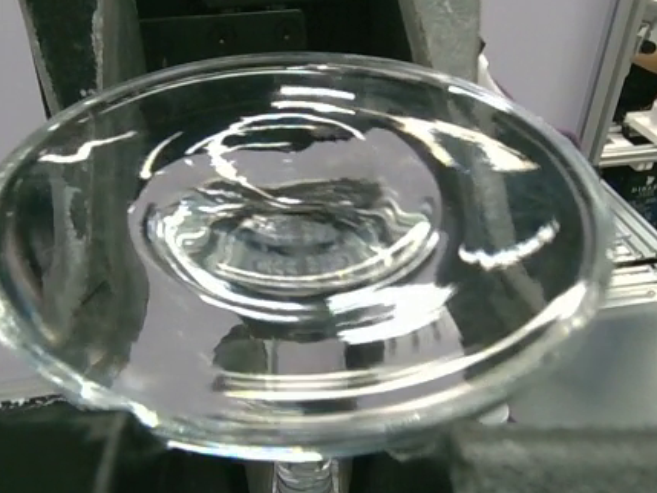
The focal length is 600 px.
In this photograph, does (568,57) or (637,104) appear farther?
(637,104)

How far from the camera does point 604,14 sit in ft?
2.396

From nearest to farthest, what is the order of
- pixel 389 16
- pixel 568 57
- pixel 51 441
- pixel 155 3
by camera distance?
pixel 51 441, pixel 389 16, pixel 155 3, pixel 568 57

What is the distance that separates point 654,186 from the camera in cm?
159.9

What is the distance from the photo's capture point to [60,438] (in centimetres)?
3.3

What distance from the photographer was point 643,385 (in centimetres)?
85.0

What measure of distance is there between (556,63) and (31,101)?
2.107ft

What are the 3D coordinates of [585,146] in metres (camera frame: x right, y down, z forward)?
(0.356, -0.139, 0.831)

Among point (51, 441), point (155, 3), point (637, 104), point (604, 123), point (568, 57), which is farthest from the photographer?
point (637, 104)

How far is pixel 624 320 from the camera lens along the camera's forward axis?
956 mm

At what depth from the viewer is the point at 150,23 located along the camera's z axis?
133 millimetres

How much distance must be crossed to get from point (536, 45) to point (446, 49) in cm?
71.4

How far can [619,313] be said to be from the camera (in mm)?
969

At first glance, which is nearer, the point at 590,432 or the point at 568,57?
the point at 590,432

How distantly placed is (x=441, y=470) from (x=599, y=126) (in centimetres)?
87.1

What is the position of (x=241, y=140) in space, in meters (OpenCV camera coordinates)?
(-0.013, -0.016, 0.089)

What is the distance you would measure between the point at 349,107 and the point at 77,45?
4.9 centimetres

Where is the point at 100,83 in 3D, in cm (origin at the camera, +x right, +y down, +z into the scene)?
(-3.9, -2.8, 10.0)

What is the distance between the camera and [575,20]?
0.729 meters

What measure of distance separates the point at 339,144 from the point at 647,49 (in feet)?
3.659

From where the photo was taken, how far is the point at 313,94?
94 millimetres

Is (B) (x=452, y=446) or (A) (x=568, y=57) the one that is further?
(A) (x=568, y=57)

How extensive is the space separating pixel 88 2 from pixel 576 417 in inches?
33.25
